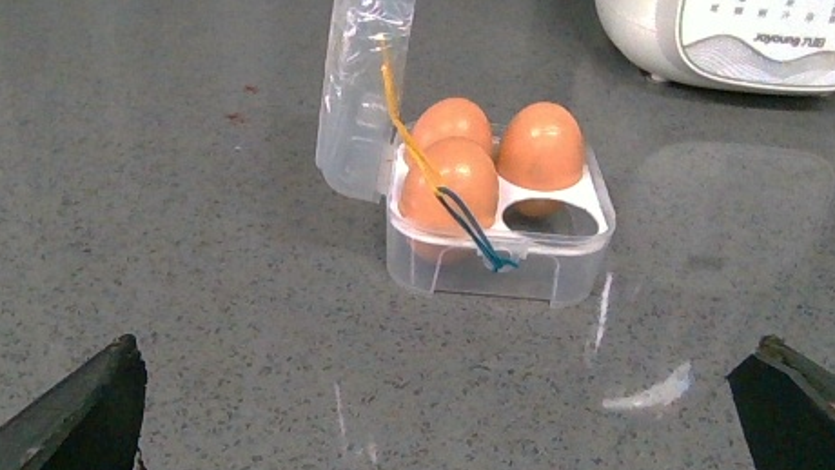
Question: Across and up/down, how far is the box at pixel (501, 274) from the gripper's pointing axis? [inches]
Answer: 1.8 inches to the right and 4.4 inches down.

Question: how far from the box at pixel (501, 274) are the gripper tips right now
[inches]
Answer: 8.5 inches.

